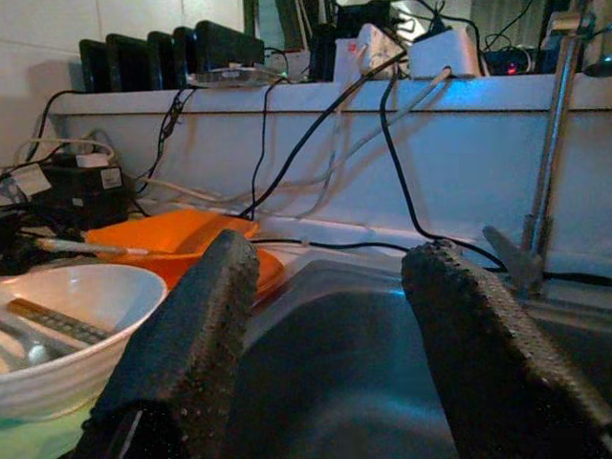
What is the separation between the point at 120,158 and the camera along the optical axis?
2.424 feet

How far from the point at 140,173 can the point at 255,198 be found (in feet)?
0.886

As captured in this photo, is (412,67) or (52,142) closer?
(412,67)

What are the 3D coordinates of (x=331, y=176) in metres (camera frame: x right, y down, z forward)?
(0.036, -0.066, 0.532)

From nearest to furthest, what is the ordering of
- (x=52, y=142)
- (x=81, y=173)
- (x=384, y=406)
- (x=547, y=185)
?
1. (x=547, y=185)
2. (x=384, y=406)
3. (x=81, y=173)
4. (x=52, y=142)

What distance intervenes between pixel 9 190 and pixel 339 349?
2.183ft

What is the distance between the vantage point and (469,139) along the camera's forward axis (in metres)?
0.447

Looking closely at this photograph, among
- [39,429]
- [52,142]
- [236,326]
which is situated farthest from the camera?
[52,142]

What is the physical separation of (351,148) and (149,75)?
46.5 cm

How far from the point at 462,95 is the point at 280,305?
30.9 cm

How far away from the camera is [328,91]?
0.499m

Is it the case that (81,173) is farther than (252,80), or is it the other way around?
(81,173)

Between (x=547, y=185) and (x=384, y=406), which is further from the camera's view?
(x=384, y=406)

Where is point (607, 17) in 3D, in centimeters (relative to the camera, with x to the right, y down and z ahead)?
(26.0, -17.7, 32.9)

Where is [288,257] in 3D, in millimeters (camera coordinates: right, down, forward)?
(-23, 46, 531)

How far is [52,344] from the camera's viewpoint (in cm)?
27.2

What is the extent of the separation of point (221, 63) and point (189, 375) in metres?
0.674

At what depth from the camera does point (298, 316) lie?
41.0cm

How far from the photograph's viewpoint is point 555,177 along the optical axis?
38.5cm

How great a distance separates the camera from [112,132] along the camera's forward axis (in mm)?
735

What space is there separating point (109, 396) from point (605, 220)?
19.92 inches

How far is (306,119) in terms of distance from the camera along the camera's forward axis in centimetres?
53.1

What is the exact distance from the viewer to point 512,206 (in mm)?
446
